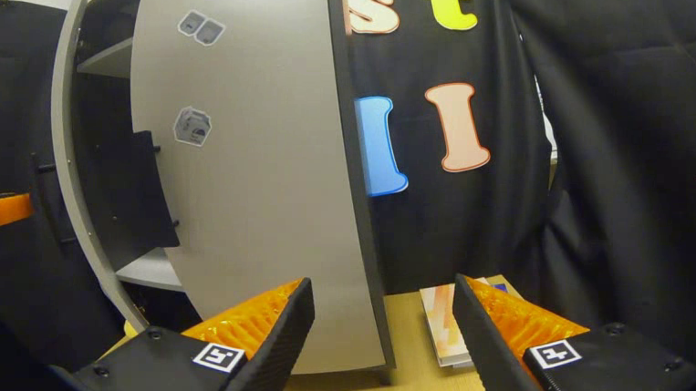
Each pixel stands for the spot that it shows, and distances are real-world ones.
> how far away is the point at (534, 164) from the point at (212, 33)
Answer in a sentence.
The straight-line distance between the point at (212, 33) and the point at (534, 164) is 95.6 cm.
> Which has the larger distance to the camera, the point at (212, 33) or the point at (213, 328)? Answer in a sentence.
Between the point at (212, 33) and the point at (213, 328), the more distant from the lens is the point at (212, 33).
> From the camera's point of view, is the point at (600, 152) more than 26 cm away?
yep
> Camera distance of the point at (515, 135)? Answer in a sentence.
Measured from the camera, the point at (515, 135) is 82.1 cm away.
